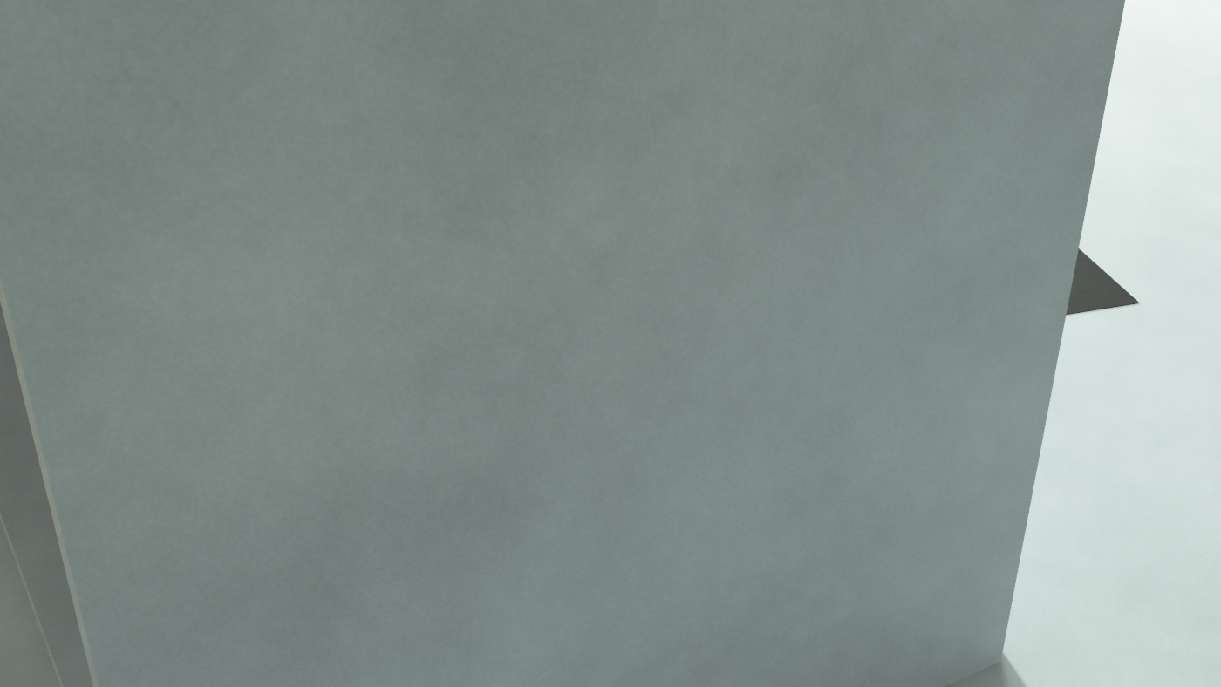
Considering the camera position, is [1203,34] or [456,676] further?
[1203,34]

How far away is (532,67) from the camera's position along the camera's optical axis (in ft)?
0.77

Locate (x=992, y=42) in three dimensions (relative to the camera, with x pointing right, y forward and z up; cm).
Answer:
(6.8, 27.8, 5.4)

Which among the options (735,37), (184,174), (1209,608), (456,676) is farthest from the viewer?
(1209,608)

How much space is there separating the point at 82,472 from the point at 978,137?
0.17 metres

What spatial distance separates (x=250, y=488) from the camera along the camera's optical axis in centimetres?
24.5

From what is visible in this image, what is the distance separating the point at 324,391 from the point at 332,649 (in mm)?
53

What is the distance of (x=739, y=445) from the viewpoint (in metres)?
0.30

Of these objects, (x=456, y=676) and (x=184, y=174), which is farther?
(x=456, y=676)

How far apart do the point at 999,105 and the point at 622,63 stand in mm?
84

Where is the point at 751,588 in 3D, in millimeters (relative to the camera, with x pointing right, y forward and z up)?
(29, 319, -50)

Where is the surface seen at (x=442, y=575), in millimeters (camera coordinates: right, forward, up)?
(-30, 274, -41)

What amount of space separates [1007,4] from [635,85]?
76 millimetres

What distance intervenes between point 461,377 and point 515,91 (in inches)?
1.94

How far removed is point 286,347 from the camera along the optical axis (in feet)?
0.77

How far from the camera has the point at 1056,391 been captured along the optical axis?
1.579 feet

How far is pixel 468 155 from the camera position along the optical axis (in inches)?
9.26

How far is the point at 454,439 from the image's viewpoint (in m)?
0.26

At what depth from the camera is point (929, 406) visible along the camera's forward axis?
1.048ft

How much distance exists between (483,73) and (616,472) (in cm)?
8.5

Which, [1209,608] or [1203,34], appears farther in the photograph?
[1203,34]

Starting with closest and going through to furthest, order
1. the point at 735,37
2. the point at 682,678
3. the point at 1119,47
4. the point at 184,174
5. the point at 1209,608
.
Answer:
the point at 184,174 → the point at 735,37 → the point at 682,678 → the point at 1209,608 → the point at 1119,47

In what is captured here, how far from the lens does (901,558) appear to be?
0.34 meters
